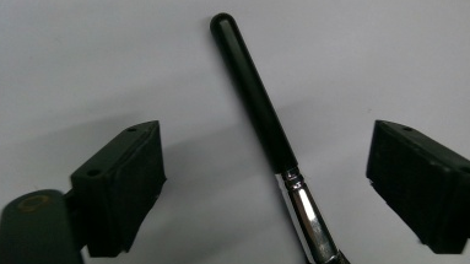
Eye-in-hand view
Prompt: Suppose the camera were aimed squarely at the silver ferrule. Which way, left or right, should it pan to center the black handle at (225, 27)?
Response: left

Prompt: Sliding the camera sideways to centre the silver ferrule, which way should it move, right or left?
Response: right

